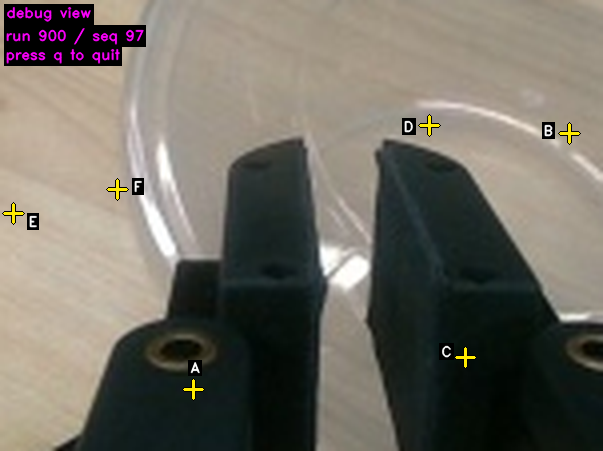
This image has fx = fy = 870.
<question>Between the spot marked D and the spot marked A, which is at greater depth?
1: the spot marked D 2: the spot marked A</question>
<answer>1</answer>
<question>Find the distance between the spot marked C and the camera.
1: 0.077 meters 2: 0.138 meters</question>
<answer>1</answer>
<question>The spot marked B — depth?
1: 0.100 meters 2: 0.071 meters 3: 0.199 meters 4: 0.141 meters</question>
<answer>3</answer>
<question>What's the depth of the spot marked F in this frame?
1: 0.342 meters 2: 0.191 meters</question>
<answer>2</answer>
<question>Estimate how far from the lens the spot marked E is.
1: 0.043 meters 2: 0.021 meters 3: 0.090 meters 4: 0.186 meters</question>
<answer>4</answer>
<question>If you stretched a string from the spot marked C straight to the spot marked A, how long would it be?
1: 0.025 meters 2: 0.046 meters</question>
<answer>1</answer>
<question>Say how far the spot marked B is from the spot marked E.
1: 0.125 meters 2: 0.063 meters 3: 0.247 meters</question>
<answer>1</answer>
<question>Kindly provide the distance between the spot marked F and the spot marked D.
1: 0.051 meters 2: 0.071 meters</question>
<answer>2</answer>
